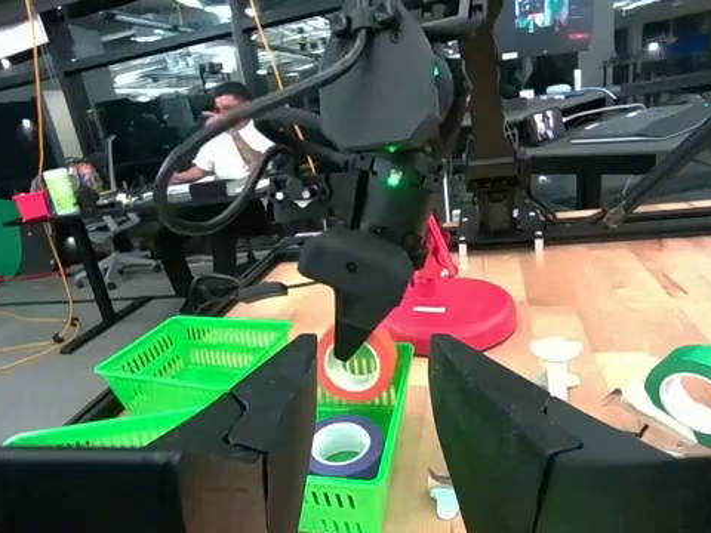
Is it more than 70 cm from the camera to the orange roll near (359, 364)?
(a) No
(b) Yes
a
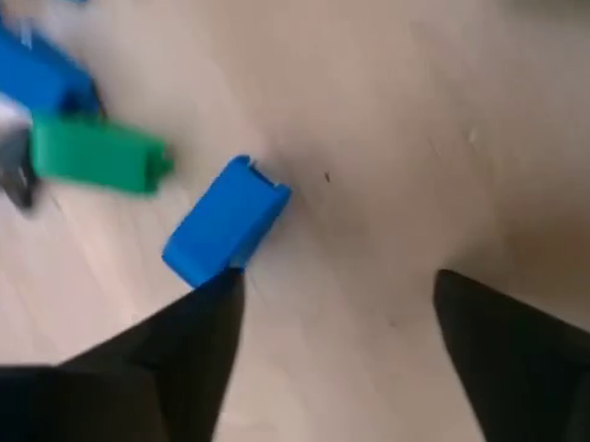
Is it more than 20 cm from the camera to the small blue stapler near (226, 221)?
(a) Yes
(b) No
b
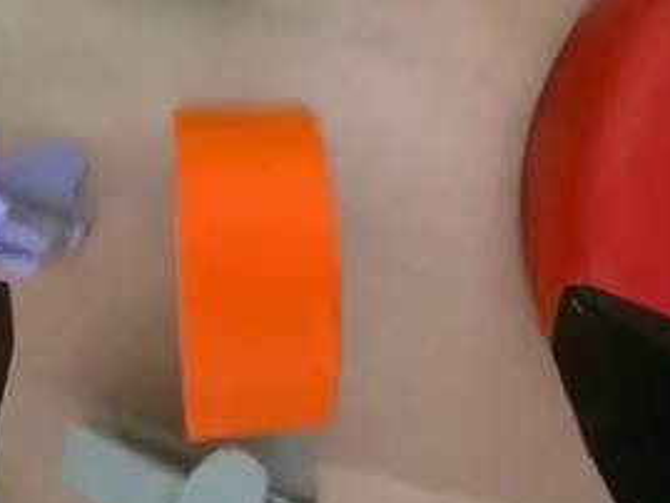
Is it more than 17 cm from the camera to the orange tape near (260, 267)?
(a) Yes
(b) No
b
